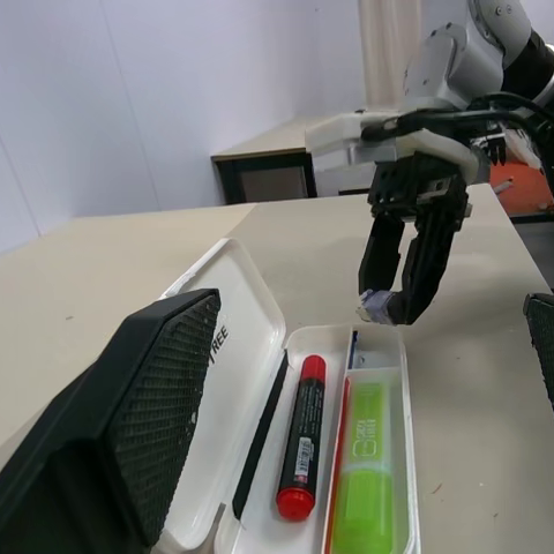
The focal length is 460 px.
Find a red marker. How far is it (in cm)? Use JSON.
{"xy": [298, 487], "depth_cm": 20.8}
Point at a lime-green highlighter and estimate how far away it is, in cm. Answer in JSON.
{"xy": [361, 519], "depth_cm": 18.9}
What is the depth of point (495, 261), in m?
0.46
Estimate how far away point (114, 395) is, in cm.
6.1
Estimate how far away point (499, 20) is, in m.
0.28
